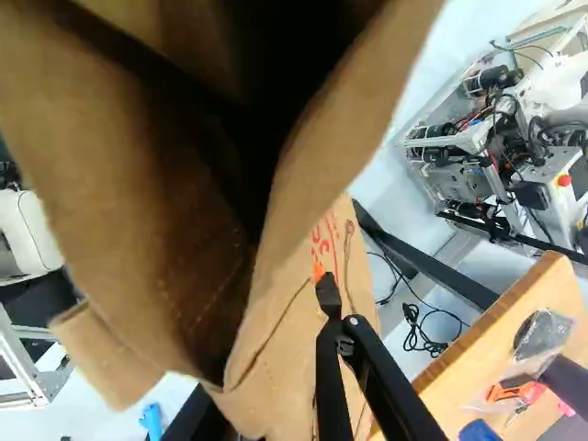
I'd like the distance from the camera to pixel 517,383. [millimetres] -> 389 mm
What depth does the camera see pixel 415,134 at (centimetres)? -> 80.8 cm
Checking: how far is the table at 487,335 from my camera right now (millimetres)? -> 336 mm
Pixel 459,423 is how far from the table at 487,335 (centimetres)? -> 20.0 cm
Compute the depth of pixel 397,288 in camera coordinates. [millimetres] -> 1169 mm
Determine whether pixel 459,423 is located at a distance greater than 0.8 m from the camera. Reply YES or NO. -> NO
